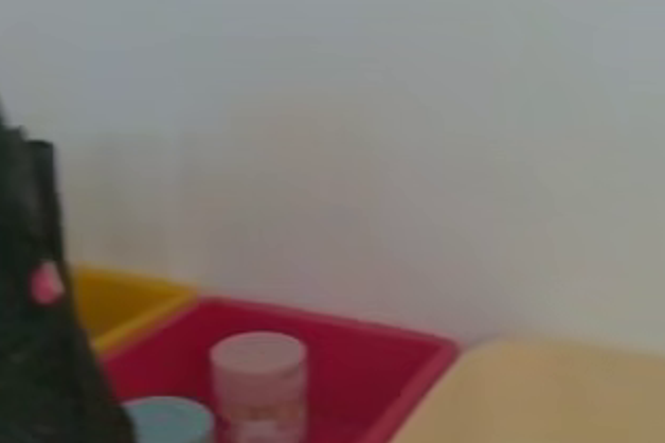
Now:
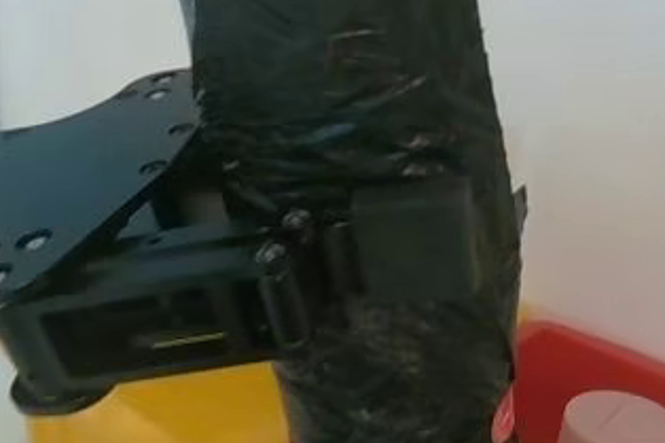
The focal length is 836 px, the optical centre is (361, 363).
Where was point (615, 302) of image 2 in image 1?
[255, 267]
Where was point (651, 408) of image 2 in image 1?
[280, 338]
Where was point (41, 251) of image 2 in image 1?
out of view
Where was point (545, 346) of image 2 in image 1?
[206, 314]
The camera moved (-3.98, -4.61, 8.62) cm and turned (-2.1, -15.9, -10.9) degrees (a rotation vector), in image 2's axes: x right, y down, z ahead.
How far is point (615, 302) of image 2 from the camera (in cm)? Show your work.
Match in image 1: (255, 267)
Lens distortion: small
With the camera's turn undone = (255, 267) rotated by (2.1, 15.9, 10.9) degrees = (511, 239)
Parallax in x = 511 - 615 = -104 px
Pixels from centre = 511 - 361 = 150 px
Depth = (focal length × move right - pixels from centre × move ahead) / parallax = (836 × (-3.98) - 150 × 8.62) / (-104) = (-3327.28 - 1293) / (-104) = -4620.28 / (-104) = 44.4 cm
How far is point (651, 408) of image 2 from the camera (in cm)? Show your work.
Match in image 1: (280, 338)
Lens distortion: small
With the camera's turn undone = (280, 338) rotated by (2.1, 15.9, 10.9) degrees = (522, 314)
Parallax in x = 522 - 651 = -129 px
Pixels from centre = 522 - 361 = 161 px
Depth = (focal length × move right - pixels from centre × move ahead) / parallax = (836 × (-3.98) - 161 × 8.62) / (-129) = (-3327.28 - 1387.82) / (-129) = -4715.1 / (-129) = 36.6 cm
